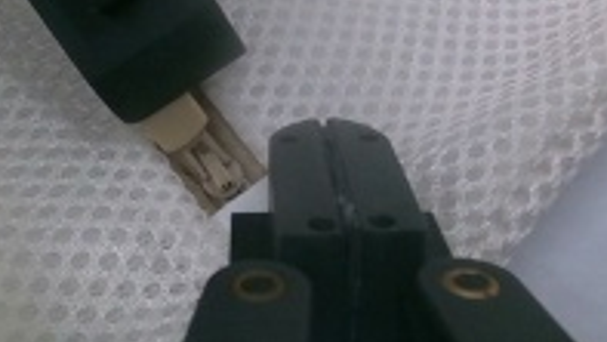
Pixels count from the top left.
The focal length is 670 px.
Question: what depth is the spot at pixel (509, 288) at
I need it in centimeters. A rough figure will do.
Answer: Around 7 cm

Question: Which of the spot at pixel (586, 214) and the spot at pixel (10, 186) is the camera farther from?
Answer: The spot at pixel (586, 214)

Question: The spot at pixel (482, 198) from the spot at pixel (75, 331), distance in centimeters? A rough figure will do.
Answer: Around 6 cm

Question: Not the pixel distance, the real one: how far is the spot at pixel (10, 186) from the spot at pixel (509, 288) in centimeters? A rough figure will do.
Answer: Around 7 cm

Question: Camera-to-spot at pixel (482, 198) range in centimeters? A rough figure will do.
Answer: Around 9 cm

Question: Depth of the spot at pixel (278, 29) from the viewer in centimeters? A rough figure will do.
Answer: Around 13 cm

